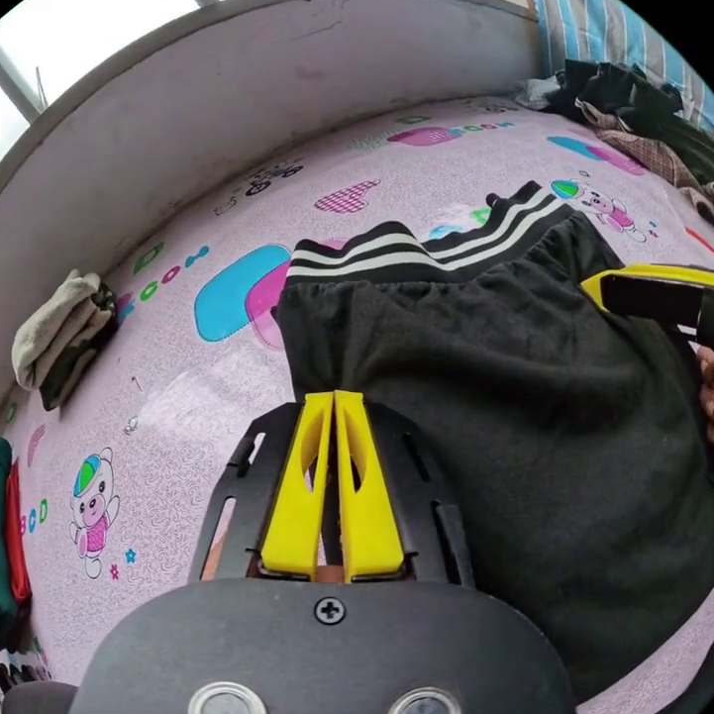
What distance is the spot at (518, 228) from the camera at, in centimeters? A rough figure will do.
About 24 cm.

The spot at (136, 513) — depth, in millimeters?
About 190 mm.

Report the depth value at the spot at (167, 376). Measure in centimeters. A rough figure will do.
About 28 cm.

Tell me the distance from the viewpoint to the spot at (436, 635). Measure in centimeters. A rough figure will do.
About 4 cm.

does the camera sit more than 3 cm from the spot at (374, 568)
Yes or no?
Yes.

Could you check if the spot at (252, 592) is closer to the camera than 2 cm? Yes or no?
No.

